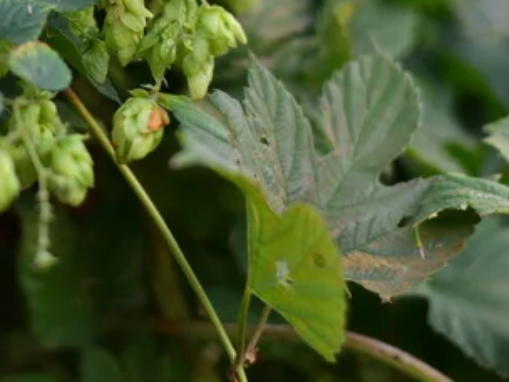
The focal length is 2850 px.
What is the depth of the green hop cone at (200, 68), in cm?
106.5
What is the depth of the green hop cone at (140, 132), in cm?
104.9
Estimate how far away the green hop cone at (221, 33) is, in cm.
106.2
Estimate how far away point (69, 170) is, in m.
1.016
